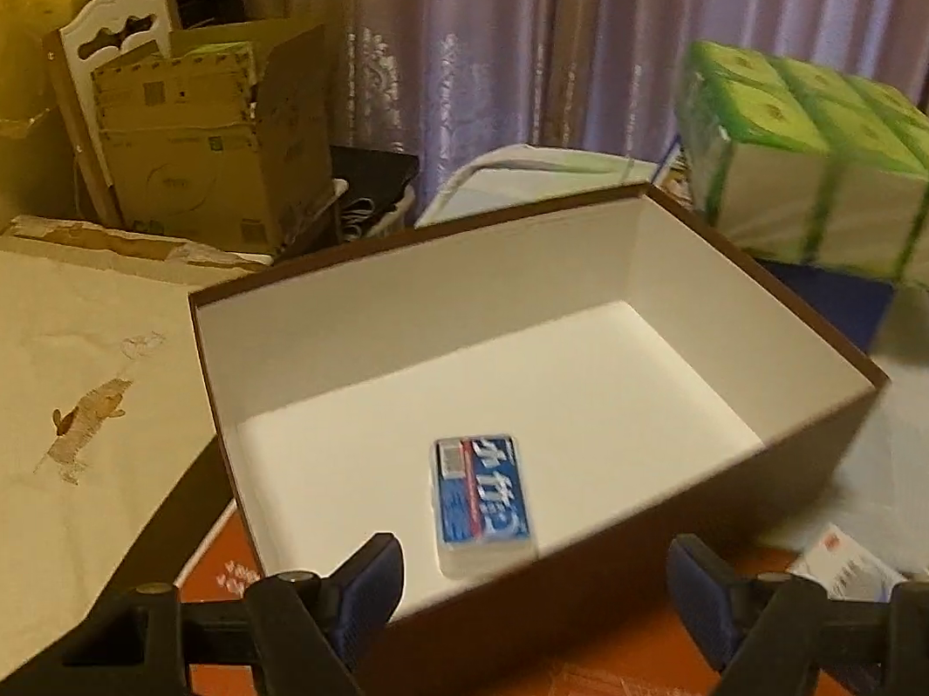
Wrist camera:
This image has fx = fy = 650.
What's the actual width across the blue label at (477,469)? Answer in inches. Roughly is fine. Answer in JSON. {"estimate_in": 2}
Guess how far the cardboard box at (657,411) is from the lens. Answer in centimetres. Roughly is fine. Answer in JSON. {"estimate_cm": 47}
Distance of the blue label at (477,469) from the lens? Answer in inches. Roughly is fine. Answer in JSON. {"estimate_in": 15}
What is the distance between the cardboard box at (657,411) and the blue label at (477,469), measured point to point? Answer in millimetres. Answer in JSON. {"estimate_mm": 155}
